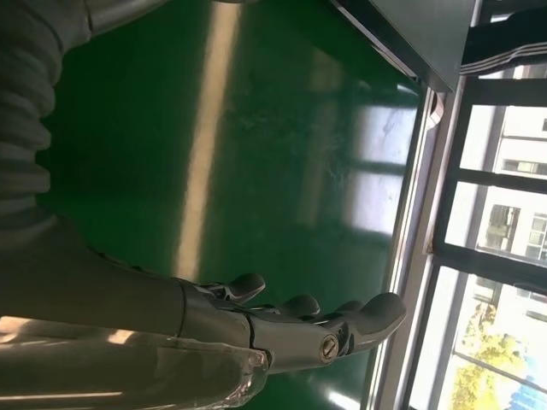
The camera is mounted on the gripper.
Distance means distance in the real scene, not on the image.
Based on this photo, what's the distance between the spot at pixel (437,153) and the spot at pixel (88,129)? Reply in plain English. About 215 cm, straight-line.
Let me know the depth of the spot at pixel (101,42). Reply in plain English. Depth: 28 cm.
Tell me the distance between the camera and the spot at pixel (424,290). Reply in plain English. 219 cm from the camera.
I wonder if the spot at pixel (520,91) is further away from the camera than the spot at pixel (88,129). (Y/N) Y.
Which one is more in the foreground, the spot at pixel (455,342) or the spot at pixel (319,120)? Reply in plain English. Going with the spot at pixel (319,120).
From where this photo was taken, how far away is the spot at pixel (437,153)? Reply in plain English. Somewhere near 211 cm.
How far apart, point to point, are the spot at pixel (520,91) and the spot at pixel (424,290)? Reply in plain English. That's roughly 130 cm.
